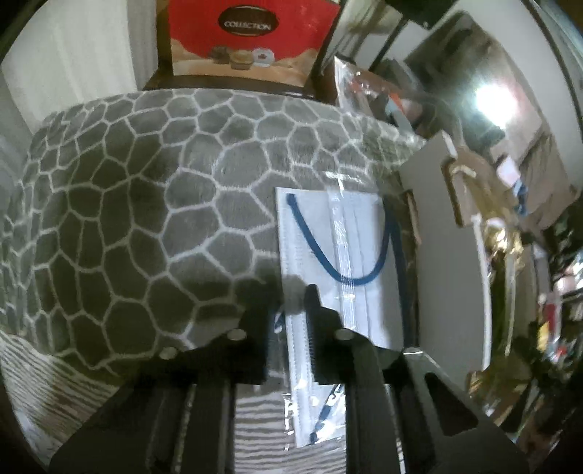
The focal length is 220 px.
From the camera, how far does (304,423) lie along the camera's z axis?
103 mm

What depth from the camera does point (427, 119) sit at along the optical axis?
53.9 cm

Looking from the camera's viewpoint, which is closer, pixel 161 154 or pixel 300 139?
pixel 161 154

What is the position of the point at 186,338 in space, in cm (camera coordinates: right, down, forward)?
(-5.6, 5.6, 10.5)

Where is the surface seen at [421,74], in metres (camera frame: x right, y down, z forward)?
(0.524, -0.636, 0.603)

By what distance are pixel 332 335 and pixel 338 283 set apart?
0.203 ft

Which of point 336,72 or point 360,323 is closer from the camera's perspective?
point 360,323

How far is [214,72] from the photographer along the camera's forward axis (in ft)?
1.295

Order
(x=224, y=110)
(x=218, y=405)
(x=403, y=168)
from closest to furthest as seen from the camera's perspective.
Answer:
(x=218, y=405) → (x=224, y=110) → (x=403, y=168)

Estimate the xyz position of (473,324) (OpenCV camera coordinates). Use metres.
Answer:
(0.109, 0.053, 0.092)

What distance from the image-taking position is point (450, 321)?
0.112m

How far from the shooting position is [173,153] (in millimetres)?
134

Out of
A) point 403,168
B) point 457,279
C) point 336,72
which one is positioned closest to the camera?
point 457,279

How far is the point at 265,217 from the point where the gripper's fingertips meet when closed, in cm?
4.9

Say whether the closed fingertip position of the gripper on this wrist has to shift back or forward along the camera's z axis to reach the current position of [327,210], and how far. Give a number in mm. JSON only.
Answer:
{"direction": "forward", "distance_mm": 22}

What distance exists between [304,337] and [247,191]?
3.79 inches

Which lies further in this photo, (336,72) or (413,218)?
(336,72)

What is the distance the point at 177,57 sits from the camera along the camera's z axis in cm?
33.2

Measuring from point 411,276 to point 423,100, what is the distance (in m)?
0.725

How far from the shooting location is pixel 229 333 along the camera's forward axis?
0.078 meters

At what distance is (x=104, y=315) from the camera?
3.67 inches

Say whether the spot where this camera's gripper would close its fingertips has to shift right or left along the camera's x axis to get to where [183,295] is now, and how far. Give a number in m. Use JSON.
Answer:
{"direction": "left", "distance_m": 0.059}

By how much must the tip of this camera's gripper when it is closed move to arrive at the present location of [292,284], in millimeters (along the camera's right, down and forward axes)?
(2, -6, 0)

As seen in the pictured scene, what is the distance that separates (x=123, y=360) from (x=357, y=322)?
149 millimetres

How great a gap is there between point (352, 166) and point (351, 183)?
0.017 meters

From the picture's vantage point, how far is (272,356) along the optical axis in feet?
0.374

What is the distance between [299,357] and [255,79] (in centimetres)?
54.9
